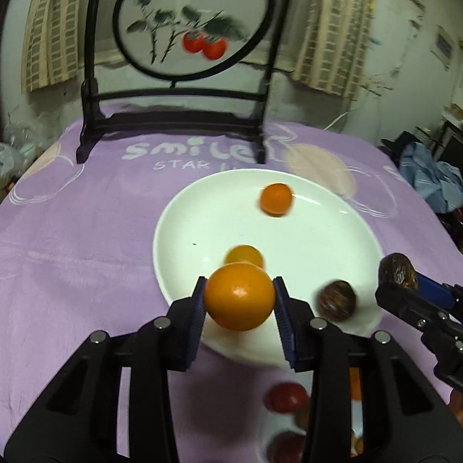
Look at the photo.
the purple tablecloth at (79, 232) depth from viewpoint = 0.210 meters
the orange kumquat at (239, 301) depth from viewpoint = 0.093 meters
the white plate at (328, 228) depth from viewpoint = 0.281 meters
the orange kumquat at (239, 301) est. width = 0.035 meters
